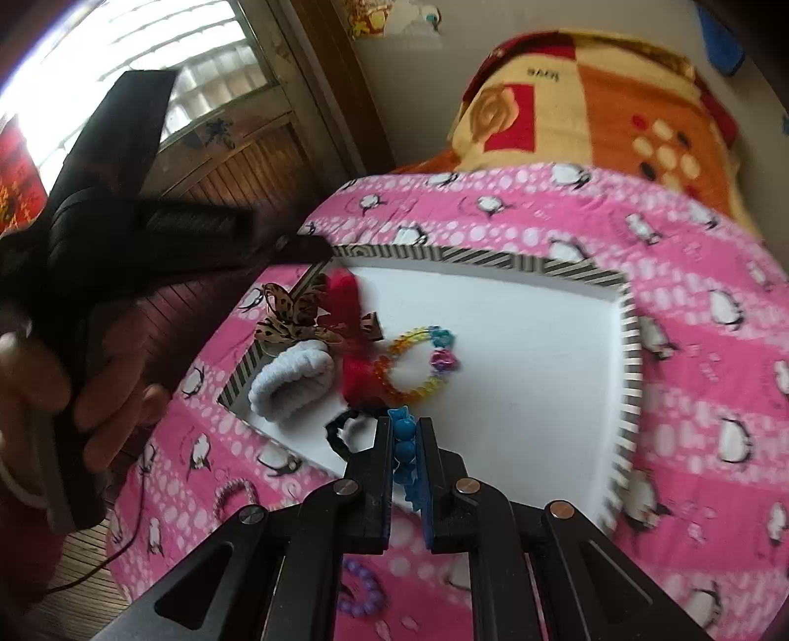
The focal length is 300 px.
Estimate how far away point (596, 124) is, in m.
0.276
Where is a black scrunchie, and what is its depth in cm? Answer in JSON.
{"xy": [345, 434], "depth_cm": 23.5}
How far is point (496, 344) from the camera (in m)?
0.245
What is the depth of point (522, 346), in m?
0.236
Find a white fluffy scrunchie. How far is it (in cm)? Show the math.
Location: (291, 380)
Opposite edges: (275, 357), (307, 405)
Apparent size = sqrt((307 - 275)^2 + (405 - 357)^2) = 58 px
True size: about 5.0 cm
Distance = focal length * true size / apparent size = 300 * 5.0 / 58 = 25.9 cm
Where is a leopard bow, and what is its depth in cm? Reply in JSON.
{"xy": [289, 316], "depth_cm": 27.9}
